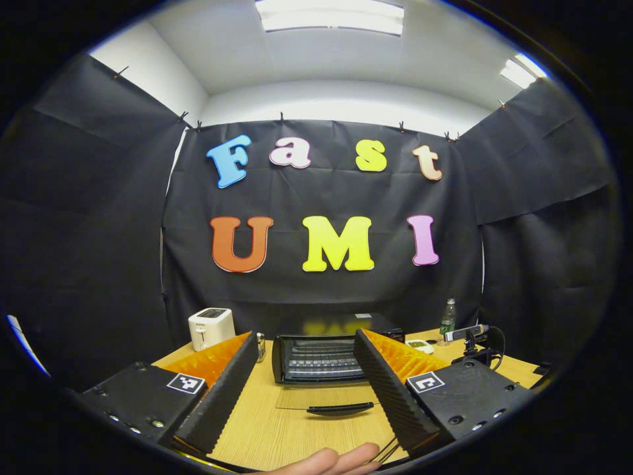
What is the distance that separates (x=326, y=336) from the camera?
0.436 metres

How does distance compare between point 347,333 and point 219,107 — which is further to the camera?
point 219,107

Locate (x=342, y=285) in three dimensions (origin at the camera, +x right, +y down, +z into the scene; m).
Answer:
(0.119, 0.247, 0.922)

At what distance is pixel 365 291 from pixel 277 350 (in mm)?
590

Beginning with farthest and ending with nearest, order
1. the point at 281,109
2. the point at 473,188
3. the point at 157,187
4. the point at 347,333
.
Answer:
the point at 281,109 → the point at 473,188 → the point at 157,187 → the point at 347,333

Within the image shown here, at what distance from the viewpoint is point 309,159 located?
107.4 centimetres

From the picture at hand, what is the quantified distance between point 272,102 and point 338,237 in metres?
1.394

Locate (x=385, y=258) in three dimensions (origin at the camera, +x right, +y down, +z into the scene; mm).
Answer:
(329, 111, 961)

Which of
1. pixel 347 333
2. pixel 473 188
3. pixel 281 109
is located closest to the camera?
pixel 347 333

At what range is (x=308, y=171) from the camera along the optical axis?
1.056 meters

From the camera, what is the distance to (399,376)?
75 millimetres

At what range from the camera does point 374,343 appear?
120 mm

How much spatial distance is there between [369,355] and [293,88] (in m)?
2.100

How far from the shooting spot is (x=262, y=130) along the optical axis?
1.114 m

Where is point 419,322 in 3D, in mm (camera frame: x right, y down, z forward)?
(520, 474, 883)

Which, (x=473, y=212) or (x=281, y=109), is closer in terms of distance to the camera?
(x=473, y=212)

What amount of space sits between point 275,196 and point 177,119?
0.945 m

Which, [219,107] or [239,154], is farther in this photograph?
[219,107]

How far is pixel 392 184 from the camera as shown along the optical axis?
1058 millimetres

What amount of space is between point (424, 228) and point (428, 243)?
88 mm

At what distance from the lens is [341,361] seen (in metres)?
0.515

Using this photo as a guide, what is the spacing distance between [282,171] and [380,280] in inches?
31.03

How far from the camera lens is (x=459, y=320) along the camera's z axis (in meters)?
0.879
